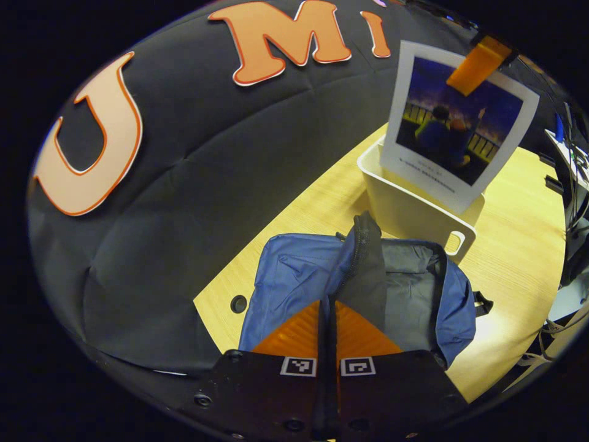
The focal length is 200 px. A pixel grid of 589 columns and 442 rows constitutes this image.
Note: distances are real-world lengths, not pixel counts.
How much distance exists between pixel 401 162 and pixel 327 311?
27.9cm

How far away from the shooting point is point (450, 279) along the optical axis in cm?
24.7

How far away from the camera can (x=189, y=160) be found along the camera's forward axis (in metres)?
0.33

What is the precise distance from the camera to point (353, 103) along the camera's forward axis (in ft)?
1.65

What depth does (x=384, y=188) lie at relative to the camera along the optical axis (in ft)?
0.99

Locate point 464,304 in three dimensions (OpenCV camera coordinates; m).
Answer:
(0.280, 0.162, 0.206)

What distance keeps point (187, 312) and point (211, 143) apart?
0.54m

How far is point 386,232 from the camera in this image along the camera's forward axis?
0.43 m

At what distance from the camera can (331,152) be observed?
1.944 ft

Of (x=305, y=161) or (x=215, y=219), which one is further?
(x=305, y=161)

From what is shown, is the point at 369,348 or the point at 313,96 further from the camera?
the point at 313,96

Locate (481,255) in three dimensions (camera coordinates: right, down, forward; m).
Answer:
(0.388, 0.082, 0.264)

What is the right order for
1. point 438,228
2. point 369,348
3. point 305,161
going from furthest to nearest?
1. point 305,161
2. point 438,228
3. point 369,348

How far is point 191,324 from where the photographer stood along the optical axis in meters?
0.47

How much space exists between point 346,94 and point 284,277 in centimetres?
58.8

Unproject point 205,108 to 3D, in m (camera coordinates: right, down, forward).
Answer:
(-0.174, -0.234, 0.280)

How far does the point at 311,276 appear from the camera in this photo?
0.33 metres

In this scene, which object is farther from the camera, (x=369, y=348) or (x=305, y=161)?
(x=305, y=161)

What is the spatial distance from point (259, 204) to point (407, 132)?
0.40 m

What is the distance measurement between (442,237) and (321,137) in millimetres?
440

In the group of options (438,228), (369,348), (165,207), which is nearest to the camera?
(369,348)

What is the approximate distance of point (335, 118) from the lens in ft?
1.68

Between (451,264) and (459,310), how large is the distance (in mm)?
100
